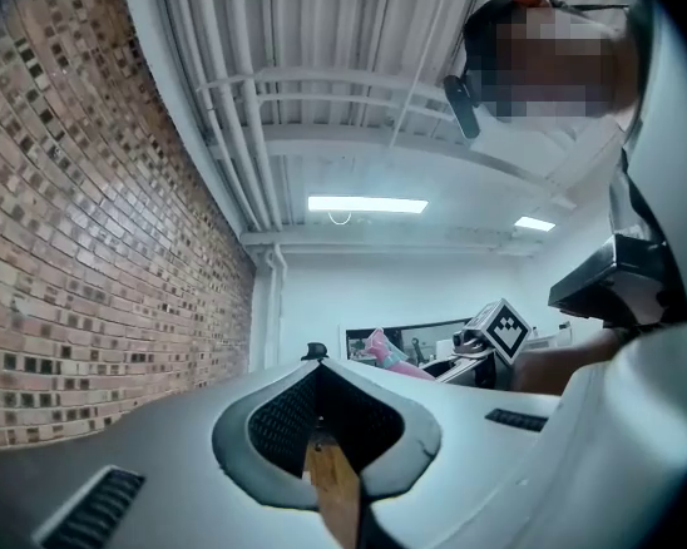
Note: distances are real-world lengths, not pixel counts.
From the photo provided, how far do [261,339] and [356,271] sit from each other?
1.81 meters

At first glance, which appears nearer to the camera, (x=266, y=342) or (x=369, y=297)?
(x=266, y=342)

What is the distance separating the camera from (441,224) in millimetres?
3027

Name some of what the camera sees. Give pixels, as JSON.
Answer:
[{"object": "bottle", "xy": [386, 351]}]

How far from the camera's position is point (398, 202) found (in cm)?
175.2

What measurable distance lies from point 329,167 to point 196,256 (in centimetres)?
164.6

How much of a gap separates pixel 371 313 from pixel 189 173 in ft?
9.29

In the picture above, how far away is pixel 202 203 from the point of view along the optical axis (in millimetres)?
1238

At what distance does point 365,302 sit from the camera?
2.99 m

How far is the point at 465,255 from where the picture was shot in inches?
140.85

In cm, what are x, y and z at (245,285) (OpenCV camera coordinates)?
(-134.0, 16.1, 238.5)

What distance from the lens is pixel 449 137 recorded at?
5.279 feet

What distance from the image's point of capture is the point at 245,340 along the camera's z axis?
7.649 feet

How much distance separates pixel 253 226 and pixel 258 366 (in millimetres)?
1956

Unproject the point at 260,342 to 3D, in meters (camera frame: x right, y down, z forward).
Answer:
(-1.176, 1.002, 2.498)

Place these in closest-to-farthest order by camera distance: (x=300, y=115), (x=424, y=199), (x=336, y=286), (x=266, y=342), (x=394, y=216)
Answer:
(x=300, y=115), (x=424, y=199), (x=266, y=342), (x=394, y=216), (x=336, y=286)

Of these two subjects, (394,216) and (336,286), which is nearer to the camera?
(394,216)

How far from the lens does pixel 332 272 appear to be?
3.06m
